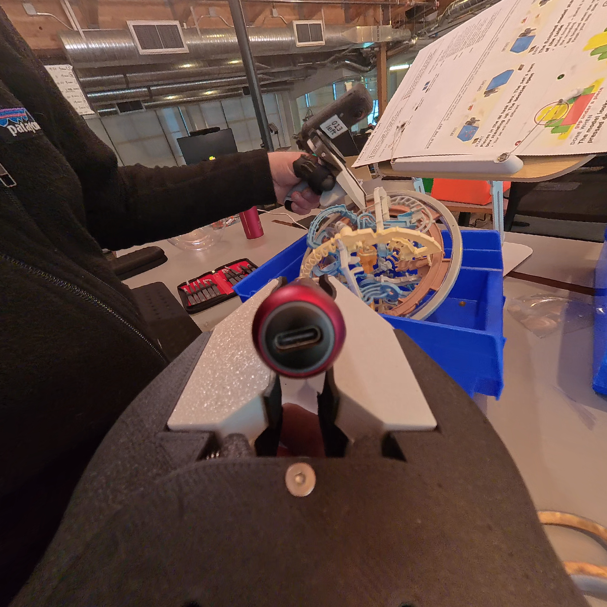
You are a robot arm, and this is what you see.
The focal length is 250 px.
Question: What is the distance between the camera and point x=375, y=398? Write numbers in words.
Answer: seven centimetres

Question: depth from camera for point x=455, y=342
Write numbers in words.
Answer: twenty centimetres

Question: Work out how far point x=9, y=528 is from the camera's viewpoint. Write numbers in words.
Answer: seventeen centimetres

